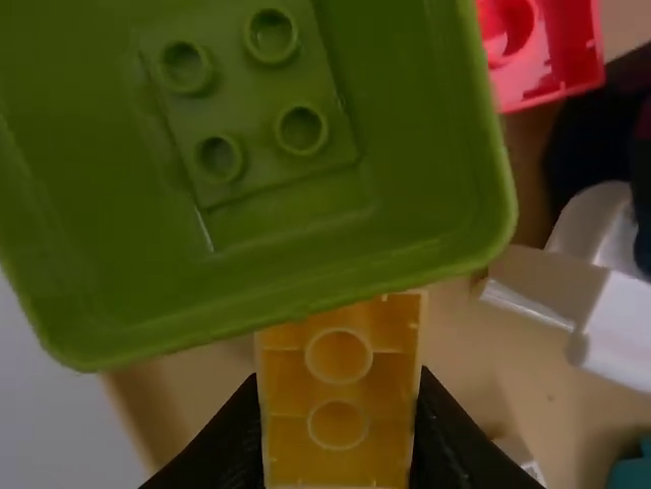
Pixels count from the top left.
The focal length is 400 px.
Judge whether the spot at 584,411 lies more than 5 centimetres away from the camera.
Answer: Yes.
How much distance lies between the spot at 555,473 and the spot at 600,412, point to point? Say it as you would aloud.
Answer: Two centimetres.
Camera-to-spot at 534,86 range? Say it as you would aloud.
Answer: Eight centimetres.
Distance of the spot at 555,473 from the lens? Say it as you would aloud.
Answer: Eleven centimetres.
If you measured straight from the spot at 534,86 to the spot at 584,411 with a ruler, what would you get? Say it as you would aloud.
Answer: Nine centimetres.
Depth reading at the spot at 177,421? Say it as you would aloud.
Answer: Twelve centimetres.
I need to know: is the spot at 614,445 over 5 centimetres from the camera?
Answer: Yes.
